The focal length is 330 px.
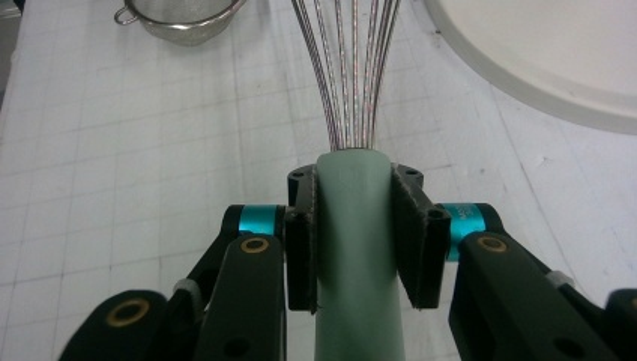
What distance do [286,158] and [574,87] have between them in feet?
0.461

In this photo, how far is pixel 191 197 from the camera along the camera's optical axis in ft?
0.528

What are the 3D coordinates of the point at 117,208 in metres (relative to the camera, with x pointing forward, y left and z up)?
(0.163, 0.101, -0.014)

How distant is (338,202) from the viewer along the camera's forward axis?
0.084 metres

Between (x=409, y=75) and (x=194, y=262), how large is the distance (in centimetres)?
14.3

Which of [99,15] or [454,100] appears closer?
[454,100]

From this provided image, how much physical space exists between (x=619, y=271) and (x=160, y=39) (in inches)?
10.30

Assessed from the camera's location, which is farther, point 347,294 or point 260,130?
point 260,130

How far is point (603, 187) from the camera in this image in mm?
145

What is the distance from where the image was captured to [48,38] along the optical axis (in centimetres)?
20.9

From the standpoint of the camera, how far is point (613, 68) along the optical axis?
0.153 m

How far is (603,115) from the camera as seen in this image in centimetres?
14.8

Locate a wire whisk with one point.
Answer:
(353, 226)

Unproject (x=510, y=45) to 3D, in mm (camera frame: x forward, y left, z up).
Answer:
(163, -96, 67)

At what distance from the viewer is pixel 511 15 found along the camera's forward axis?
0.557 ft

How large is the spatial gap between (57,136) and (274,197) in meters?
0.131

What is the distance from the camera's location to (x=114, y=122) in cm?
18.1
